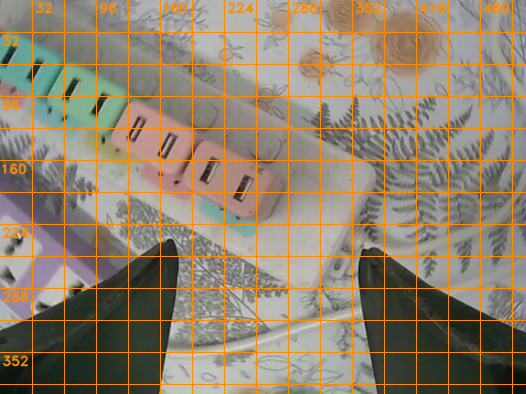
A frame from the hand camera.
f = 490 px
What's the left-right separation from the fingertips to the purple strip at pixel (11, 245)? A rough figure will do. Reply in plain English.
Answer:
Roughly 15 cm to the left for the purple strip at pixel (11, 245).
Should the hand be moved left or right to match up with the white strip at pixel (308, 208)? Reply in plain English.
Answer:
That's right.
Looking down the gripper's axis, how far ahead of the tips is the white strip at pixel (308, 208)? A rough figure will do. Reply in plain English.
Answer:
8 cm forward.
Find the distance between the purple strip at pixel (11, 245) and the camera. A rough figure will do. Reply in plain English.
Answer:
Around 29 cm.
